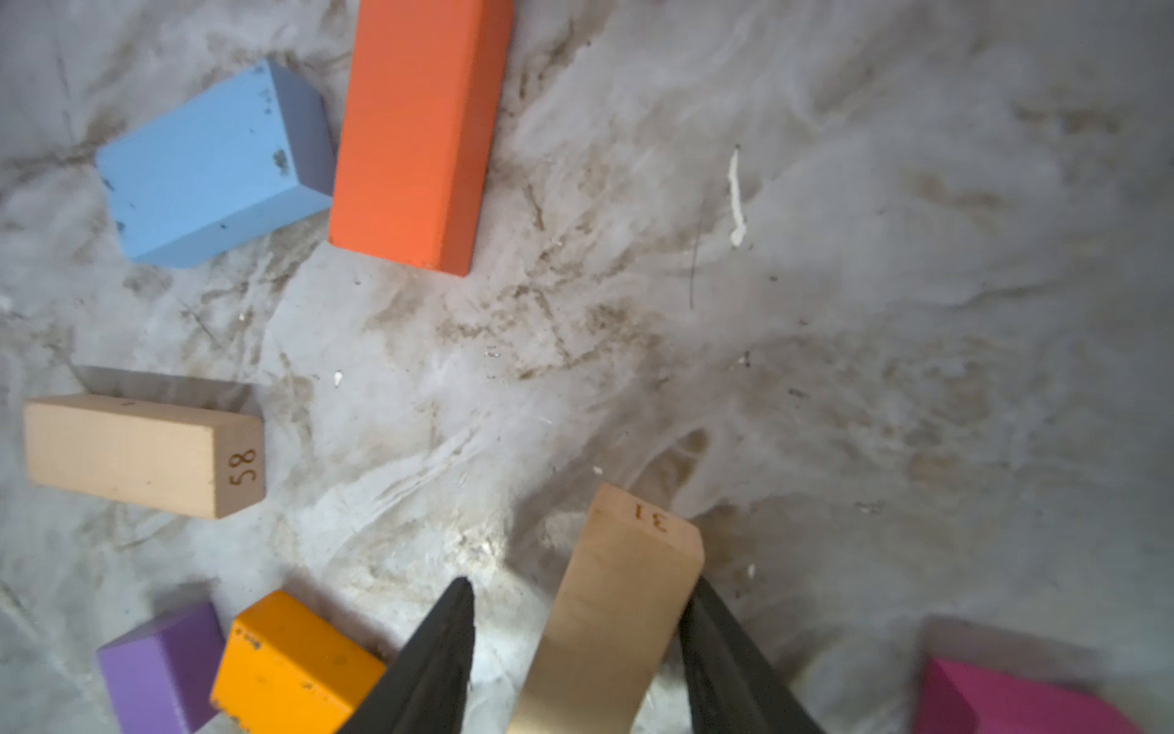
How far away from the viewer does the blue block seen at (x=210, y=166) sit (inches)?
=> about 4.0 in
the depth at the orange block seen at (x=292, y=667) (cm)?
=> about 10.9 cm
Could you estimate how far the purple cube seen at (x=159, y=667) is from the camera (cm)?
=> about 12.0 cm
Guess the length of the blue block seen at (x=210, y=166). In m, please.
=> about 0.064 m
